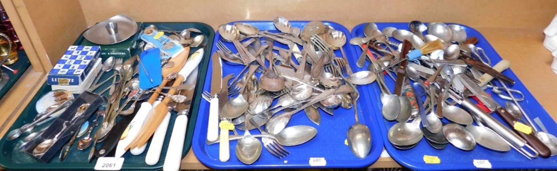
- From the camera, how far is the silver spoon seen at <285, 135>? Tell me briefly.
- 76.7 centimetres.
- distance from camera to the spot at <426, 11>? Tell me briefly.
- Roughly 111.0 centimetres.
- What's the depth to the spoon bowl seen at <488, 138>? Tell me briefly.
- I'd estimate 76.1 centimetres.
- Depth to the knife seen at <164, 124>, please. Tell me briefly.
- It's about 75.3 centimetres away.
